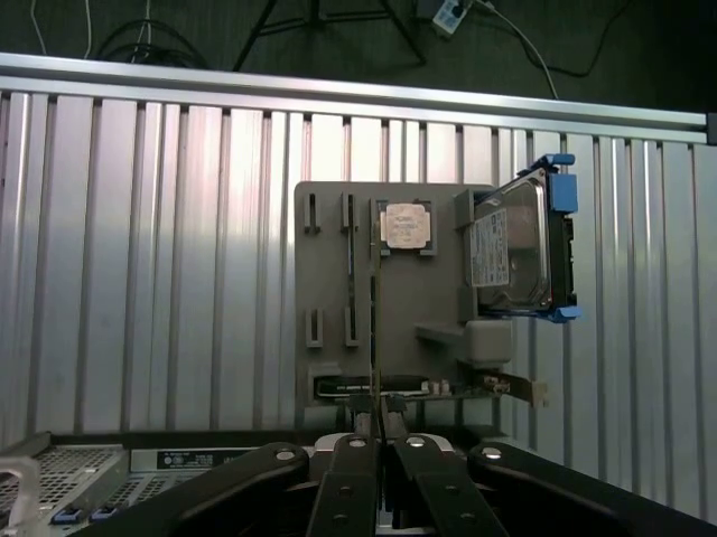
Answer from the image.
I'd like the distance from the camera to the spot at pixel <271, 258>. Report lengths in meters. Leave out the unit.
0.430
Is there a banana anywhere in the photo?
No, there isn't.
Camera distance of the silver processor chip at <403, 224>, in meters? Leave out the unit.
0.427
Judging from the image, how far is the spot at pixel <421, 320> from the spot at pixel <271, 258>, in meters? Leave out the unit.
0.159
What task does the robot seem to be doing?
Handling computer parts in a holder
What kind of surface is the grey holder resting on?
It is resting on a ridged, silvery metal surface.
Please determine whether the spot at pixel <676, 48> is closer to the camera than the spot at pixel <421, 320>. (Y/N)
N
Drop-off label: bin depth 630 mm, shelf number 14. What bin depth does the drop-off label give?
The label gives a bin depth of 630 mm.
